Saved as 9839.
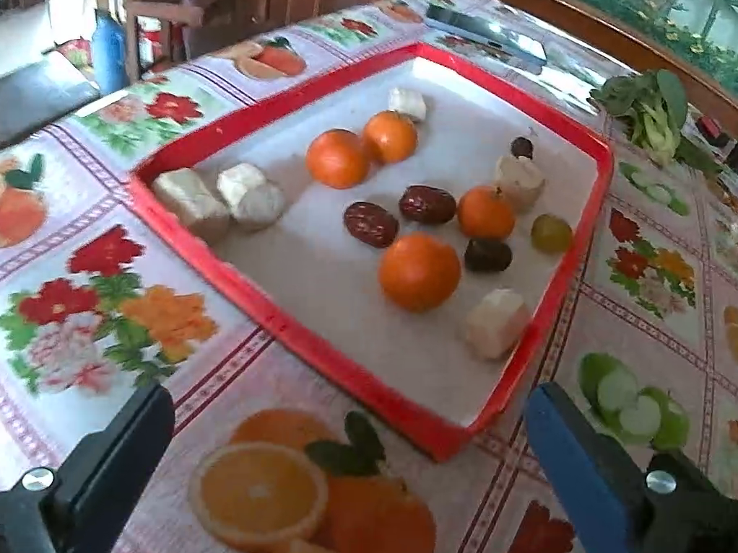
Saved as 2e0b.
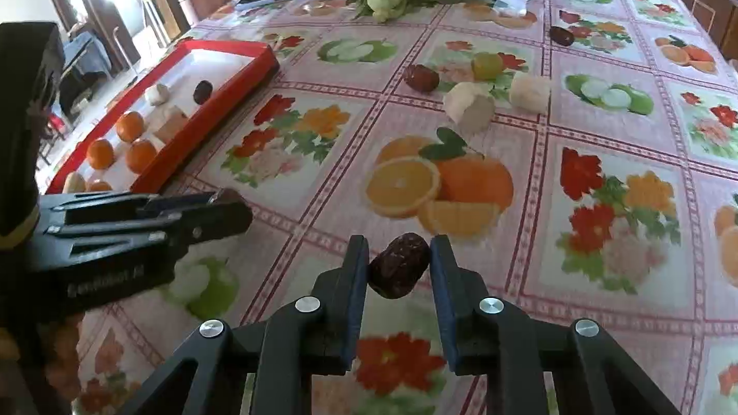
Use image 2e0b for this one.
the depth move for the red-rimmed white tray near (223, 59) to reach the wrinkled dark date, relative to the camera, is closer
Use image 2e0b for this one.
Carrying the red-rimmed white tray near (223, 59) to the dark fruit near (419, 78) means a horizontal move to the right in the frame.
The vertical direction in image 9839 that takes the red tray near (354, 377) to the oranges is up.
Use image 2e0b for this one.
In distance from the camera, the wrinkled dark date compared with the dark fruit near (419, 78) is closer.
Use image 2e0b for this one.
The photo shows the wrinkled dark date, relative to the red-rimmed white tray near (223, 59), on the right.
